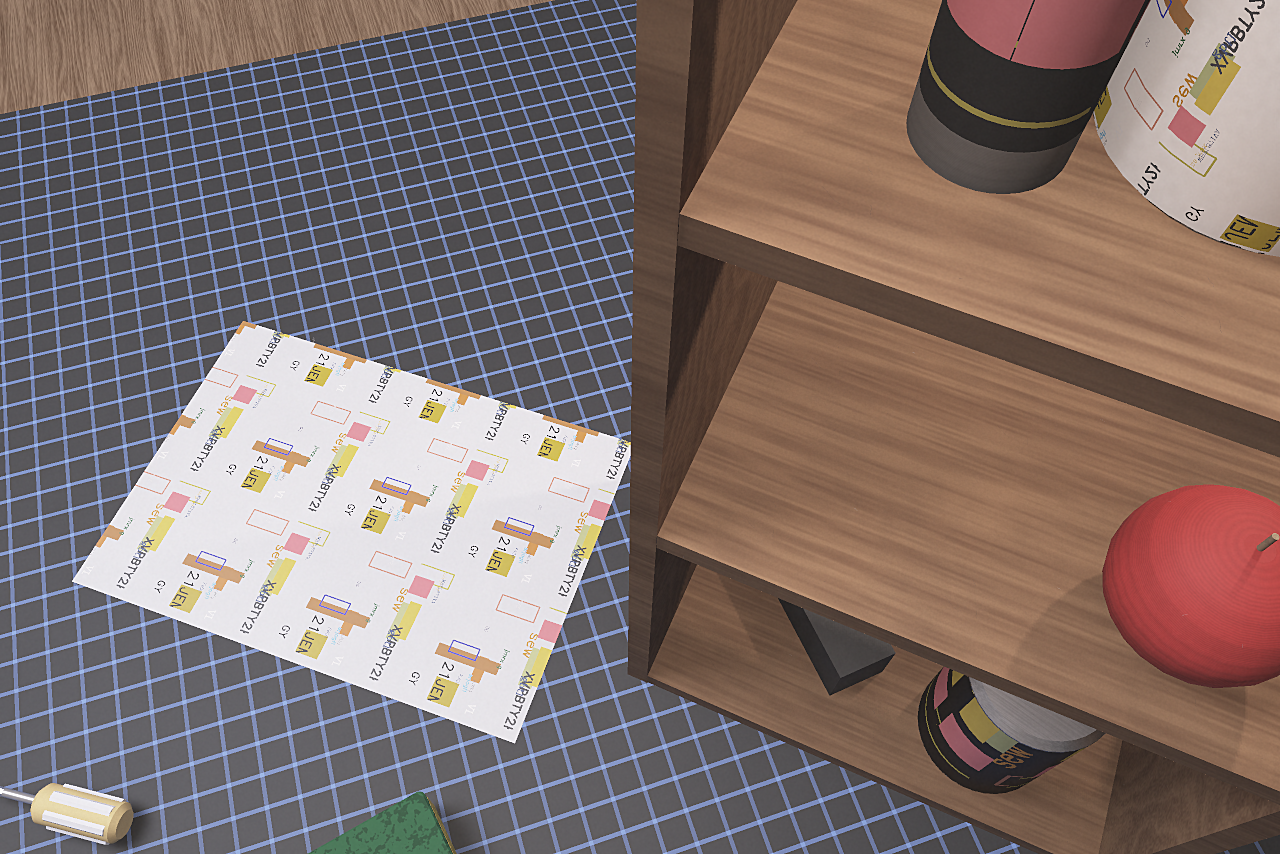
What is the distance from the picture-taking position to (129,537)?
0.673 metres

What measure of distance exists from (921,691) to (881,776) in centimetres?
5.6

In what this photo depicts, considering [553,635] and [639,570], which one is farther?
[553,635]

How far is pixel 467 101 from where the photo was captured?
868 mm

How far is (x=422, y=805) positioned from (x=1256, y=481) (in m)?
0.434

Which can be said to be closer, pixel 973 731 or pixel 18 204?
pixel 973 731

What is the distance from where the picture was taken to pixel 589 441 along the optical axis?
71.2cm

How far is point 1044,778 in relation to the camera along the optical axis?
59.5cm

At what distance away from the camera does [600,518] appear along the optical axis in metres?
0.684

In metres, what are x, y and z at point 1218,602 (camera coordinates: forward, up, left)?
(0.367, -0.061, -0.200)

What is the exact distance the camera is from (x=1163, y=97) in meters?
0.249

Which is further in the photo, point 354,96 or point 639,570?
point 354,96

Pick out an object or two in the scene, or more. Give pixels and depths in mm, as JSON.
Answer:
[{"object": "screwdriver", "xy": [77, 812], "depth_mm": 569}]

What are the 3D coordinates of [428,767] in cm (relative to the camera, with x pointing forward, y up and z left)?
(60.5, -19.5, 12.1)

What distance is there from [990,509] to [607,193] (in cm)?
46.1

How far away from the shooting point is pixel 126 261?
2.565 ft

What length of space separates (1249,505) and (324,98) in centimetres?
74.3

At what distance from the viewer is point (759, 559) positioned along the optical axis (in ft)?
1.445
